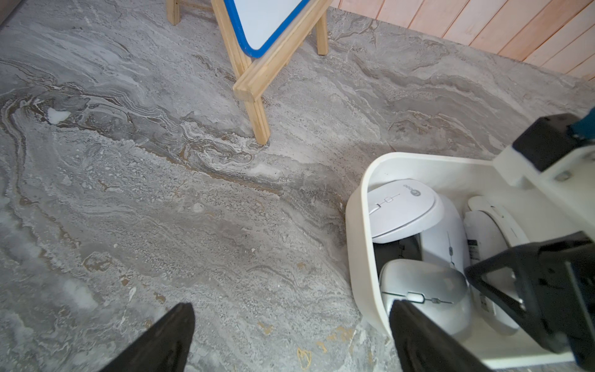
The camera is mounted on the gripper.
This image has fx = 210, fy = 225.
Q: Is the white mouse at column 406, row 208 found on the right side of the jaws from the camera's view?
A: Yes.
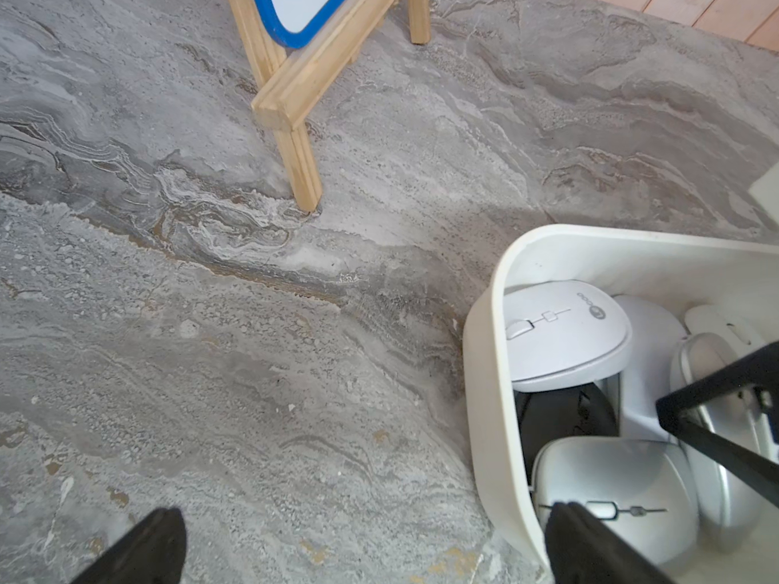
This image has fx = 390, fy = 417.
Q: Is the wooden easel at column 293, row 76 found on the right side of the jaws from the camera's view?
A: No.
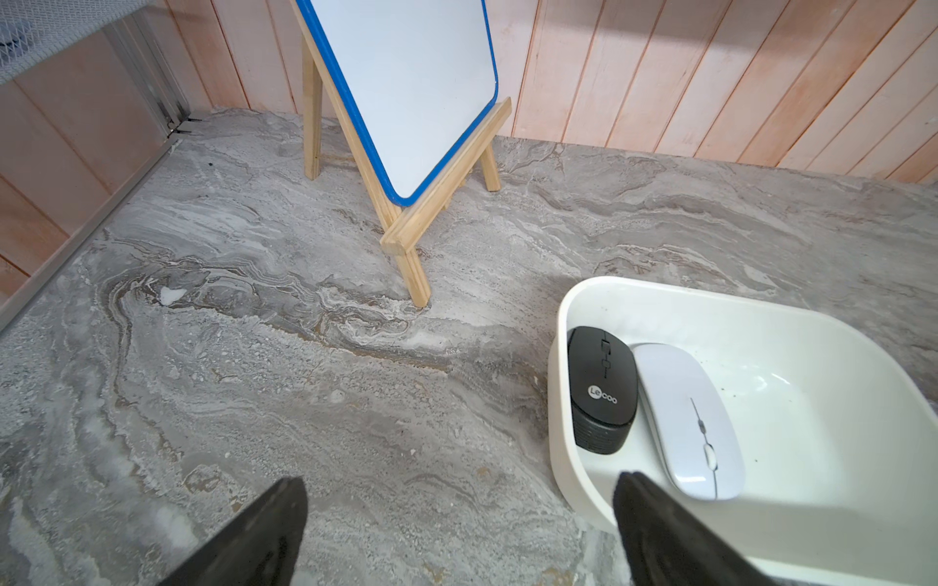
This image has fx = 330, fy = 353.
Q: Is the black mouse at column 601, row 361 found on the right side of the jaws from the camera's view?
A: Yes.
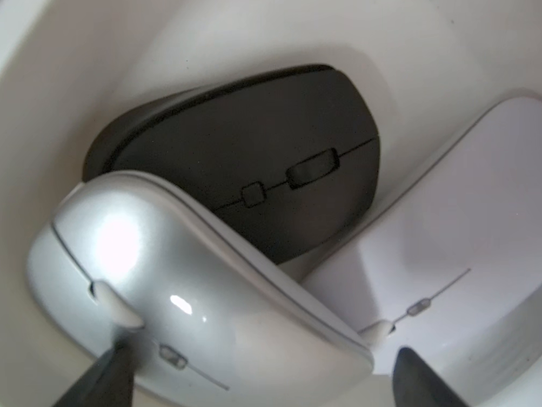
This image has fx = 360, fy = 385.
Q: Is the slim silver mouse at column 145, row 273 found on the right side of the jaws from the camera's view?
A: No.
